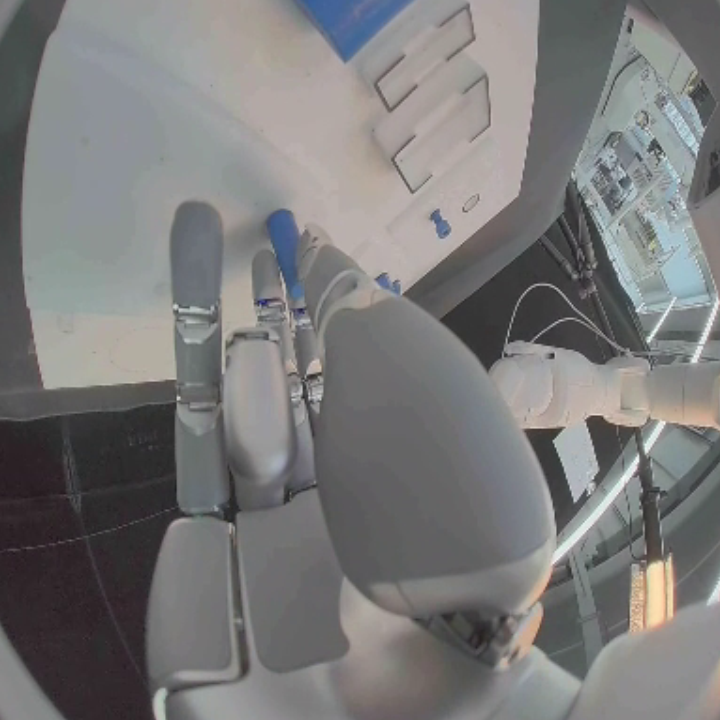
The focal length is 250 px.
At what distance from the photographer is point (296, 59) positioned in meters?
0.068

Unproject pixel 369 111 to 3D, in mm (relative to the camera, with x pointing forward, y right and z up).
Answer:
(104, 4, 101)

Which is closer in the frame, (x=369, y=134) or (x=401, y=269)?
(x=369, y=134)

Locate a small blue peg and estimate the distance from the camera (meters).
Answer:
[284,239], 0.119 meters

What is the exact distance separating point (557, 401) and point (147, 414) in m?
0.950

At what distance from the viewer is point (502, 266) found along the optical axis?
596mm

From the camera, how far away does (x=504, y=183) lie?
0.224 m

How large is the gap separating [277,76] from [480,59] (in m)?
0.114

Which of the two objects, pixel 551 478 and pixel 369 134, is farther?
pixel 551 478

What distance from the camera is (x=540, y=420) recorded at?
12.21 inches

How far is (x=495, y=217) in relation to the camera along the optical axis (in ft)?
0.964

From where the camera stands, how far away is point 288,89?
3.05 inches

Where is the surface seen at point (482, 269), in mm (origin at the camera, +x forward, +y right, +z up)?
(503, 271, 156)

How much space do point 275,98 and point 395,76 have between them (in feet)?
0.176

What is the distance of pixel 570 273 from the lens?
0.559m

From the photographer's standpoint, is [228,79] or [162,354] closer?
[228,79]

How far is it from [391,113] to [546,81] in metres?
0.155

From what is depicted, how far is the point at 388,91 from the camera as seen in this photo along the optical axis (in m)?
0.087
